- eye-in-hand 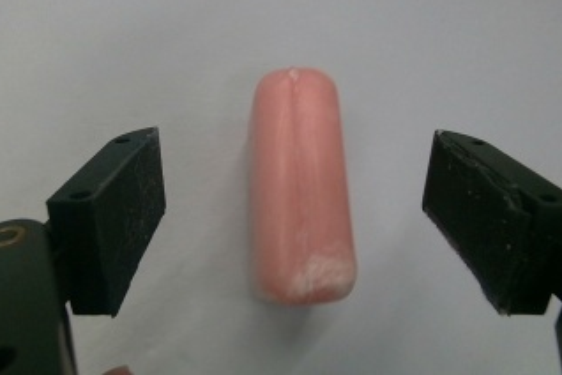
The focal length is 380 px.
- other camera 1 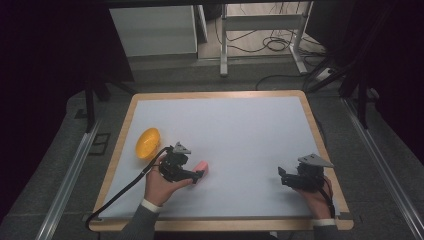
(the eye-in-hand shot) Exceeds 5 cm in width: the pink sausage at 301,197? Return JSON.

{"result": false}

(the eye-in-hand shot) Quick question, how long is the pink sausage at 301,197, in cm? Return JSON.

{"result_cm": 8}

